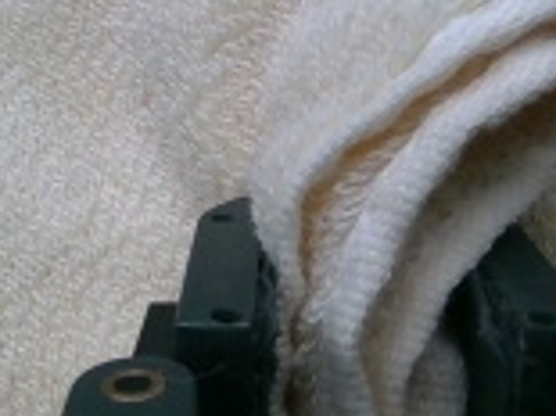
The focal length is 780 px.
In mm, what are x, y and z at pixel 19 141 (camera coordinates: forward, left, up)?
(132, 44, 11)

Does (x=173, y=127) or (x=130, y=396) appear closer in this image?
(x=130, y=396)

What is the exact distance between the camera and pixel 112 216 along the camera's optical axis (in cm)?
12.0

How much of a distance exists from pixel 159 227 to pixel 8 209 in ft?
0.090

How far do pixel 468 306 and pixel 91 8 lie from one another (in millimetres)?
87

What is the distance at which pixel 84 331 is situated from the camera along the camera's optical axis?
11.0 cm

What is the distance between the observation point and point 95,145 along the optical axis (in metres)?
0.128

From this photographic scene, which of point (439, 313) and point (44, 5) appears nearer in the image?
point (439, 313)

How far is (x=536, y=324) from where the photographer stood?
74 millimetres

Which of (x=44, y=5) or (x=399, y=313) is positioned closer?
(x=399, y=313)

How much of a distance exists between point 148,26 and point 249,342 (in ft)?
0.228

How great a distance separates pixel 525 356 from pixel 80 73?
0.091 m

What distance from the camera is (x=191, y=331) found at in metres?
0.074

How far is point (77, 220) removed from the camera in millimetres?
122

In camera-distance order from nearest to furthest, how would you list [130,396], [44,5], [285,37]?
[130,396], [285,37], [44,5]

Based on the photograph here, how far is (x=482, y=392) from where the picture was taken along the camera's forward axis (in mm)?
80

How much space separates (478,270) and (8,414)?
65mm

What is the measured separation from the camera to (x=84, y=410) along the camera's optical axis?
0.216 feet

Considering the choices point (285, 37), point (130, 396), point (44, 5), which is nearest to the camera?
point (130, 396)

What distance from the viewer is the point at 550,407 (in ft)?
0.242

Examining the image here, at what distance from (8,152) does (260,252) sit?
0.064 meters

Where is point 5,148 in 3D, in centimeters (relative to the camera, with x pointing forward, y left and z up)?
(13.2, 4.6, 1.0)

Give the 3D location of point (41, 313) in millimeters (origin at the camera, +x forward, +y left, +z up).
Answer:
(113, 34, -15)
